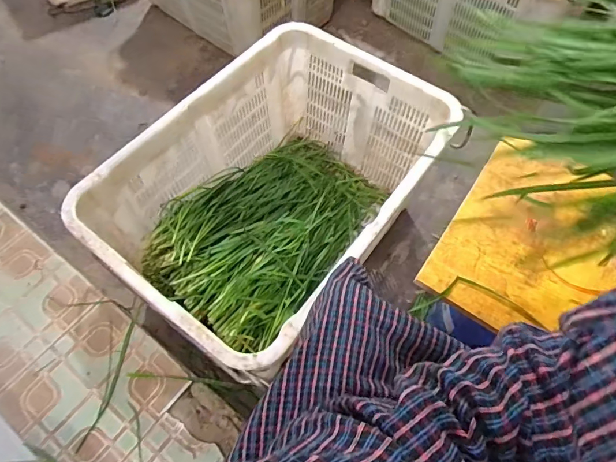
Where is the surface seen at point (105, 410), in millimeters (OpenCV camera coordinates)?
(-349, 310, 719)

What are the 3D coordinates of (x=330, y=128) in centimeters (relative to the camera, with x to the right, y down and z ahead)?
(6.2, -28.2, 114.9)

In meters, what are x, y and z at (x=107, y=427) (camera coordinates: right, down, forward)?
(-0.341, 0.335, 0.710)

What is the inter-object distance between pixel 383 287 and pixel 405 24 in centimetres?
97.0

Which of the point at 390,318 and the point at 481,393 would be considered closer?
the point at 481,393

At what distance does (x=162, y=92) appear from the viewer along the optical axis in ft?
4.441

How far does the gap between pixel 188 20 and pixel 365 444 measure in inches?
59.77

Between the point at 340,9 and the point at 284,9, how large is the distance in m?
0.382

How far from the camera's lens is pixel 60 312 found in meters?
0.803

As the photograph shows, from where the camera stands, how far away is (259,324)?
0.882m

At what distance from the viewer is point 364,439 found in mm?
247

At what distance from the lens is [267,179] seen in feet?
3.572

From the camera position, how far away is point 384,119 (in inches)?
39.54

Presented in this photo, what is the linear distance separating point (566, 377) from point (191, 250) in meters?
0.727

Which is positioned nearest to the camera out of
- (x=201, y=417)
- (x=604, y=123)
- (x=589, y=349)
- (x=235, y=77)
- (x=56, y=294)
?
(x=589, y=349)

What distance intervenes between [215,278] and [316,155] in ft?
1.688

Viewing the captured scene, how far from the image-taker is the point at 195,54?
4.574 feet

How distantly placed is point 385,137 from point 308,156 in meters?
0.260

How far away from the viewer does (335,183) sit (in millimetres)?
1128

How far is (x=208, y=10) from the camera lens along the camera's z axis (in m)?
1.330

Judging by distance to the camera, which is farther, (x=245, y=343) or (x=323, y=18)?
(x=323, y=18)

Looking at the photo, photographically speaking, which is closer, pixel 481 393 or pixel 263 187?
pixel 481 393

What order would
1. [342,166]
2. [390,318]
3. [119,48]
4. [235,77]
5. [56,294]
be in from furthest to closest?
1. [119,48]
2. [342,166]
3. [235,77]
4. [56,294]
5. [390,318]
